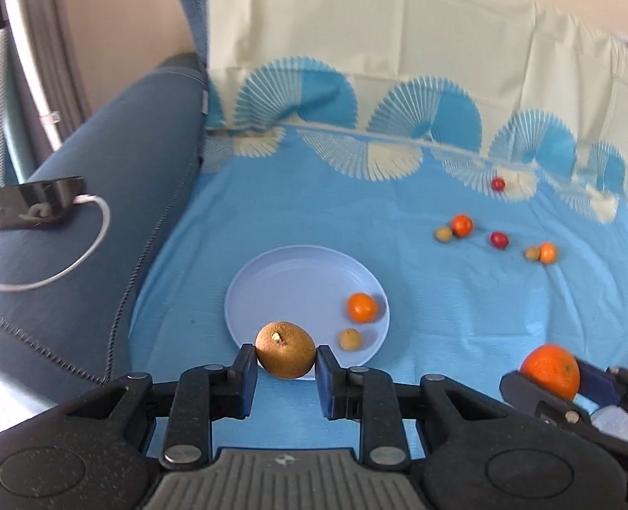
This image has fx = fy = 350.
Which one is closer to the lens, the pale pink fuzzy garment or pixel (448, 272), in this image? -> Can't see any pale pink fuzzy garment
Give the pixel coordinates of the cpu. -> Not in the image
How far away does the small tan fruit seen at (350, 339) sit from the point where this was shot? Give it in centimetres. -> 38.4
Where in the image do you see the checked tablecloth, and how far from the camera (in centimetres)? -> No checked tablecloth visible
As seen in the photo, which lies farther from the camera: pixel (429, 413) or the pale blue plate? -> pale blue plate
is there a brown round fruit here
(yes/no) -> Yes
